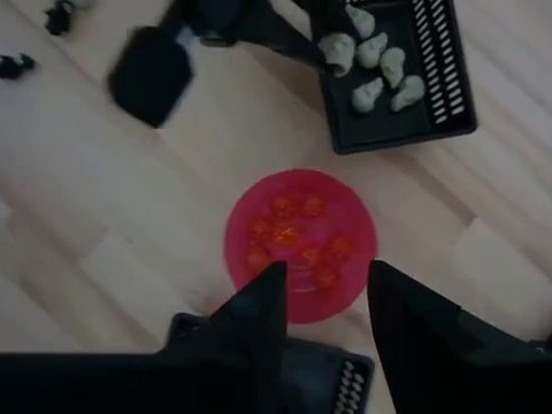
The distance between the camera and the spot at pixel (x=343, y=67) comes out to 234 mm.
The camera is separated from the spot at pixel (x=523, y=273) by 317 mm.
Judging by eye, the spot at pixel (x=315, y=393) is 292 mm from the camera.
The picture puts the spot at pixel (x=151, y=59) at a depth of 182 mm.
